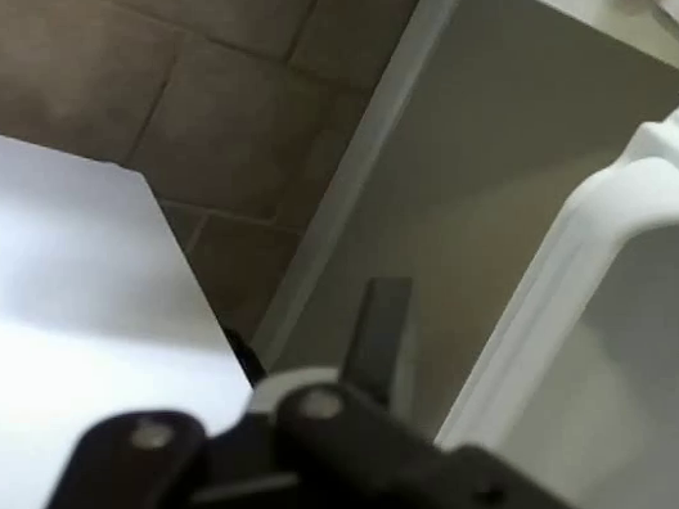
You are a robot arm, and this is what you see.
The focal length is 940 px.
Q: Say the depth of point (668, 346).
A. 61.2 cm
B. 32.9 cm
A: A. 61.2 cm
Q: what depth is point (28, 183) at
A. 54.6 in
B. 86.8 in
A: A. 54.6 in
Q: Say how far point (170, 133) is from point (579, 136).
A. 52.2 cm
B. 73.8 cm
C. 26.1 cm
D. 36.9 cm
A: B. 73.8 cm
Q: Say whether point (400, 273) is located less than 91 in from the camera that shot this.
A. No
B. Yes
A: B. Yes
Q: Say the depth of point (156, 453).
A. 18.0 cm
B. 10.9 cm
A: B. 10.9 cm
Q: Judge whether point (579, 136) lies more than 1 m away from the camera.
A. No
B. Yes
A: B. Yes
